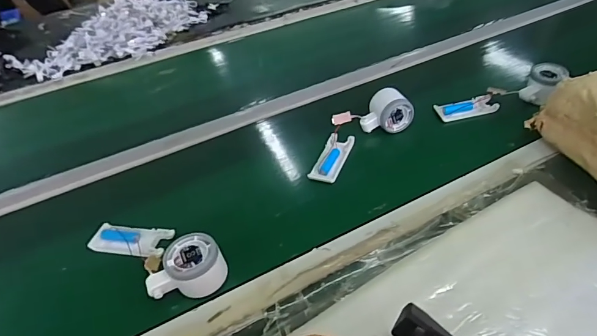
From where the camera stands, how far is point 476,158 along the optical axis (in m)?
0.565

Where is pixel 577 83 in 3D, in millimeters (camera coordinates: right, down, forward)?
(371, -113, 475)

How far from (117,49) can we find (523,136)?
0.848 m

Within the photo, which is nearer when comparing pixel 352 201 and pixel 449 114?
pixel 352 201

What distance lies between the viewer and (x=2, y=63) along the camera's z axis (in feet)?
3.169

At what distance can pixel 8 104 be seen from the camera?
847mm

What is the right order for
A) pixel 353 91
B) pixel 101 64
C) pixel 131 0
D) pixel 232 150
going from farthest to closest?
pixel 131 0 → pixel 101 64 → pixel 353 91 → pixel 232 150

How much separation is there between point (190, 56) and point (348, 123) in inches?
17.52

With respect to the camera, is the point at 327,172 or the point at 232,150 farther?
the point at 232,150

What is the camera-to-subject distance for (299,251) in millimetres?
487

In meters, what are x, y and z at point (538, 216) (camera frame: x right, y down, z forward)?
(0.301, 0.061, 0.447)

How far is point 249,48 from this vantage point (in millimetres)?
893

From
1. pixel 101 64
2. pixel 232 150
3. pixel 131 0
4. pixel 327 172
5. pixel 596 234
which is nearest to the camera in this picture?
pixel 596 234

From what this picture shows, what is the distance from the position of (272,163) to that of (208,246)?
0.601 feet

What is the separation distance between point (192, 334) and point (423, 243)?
0.912 ft

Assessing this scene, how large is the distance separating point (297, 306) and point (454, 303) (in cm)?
17.1

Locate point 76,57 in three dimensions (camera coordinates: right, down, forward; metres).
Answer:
(-0.472, -0.235, 0.926)

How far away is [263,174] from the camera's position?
1.937 ft

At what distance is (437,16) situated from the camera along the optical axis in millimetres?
1107

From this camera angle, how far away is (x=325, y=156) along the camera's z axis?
59.2cm

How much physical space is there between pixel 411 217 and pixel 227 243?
24.3cm

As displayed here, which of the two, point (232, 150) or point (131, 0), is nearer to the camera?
point (232, 150)

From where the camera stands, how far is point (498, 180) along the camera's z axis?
0.504 metres
